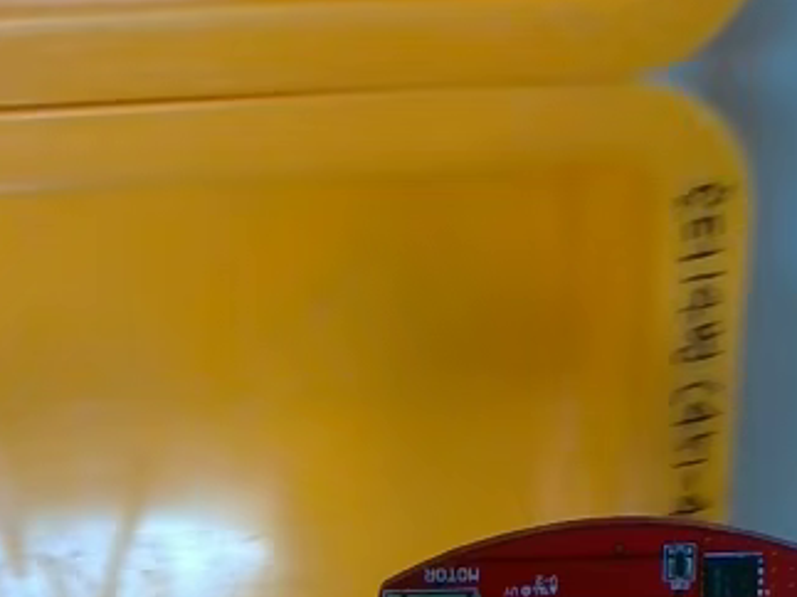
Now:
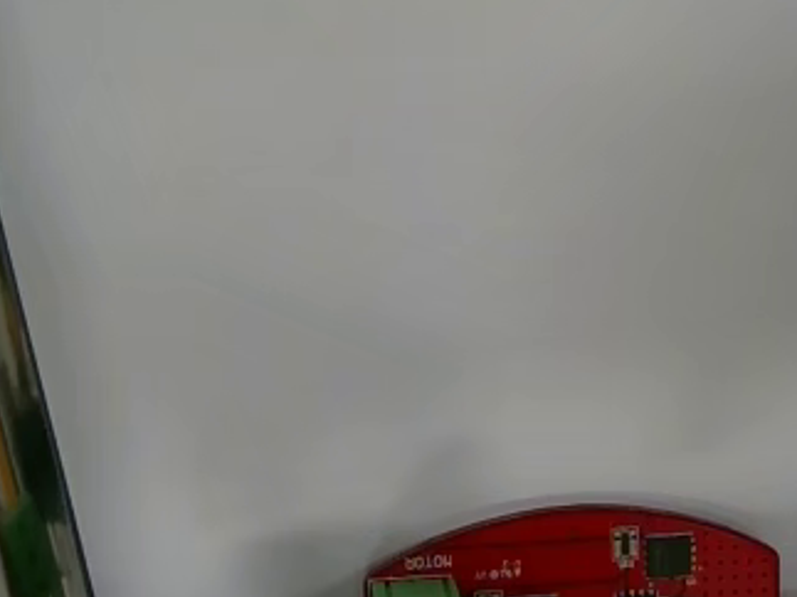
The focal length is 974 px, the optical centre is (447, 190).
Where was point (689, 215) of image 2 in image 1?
out of view
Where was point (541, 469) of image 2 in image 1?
out of view
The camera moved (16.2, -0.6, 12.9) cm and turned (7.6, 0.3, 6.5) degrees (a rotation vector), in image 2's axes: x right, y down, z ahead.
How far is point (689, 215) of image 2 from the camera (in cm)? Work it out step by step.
In image 1: out of view, so can't triangulate
Depth ≈ 11.9 cm
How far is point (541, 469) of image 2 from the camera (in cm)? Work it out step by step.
In image 1: out of view, so can't triangulate
Depth ≈ 12.3 cm
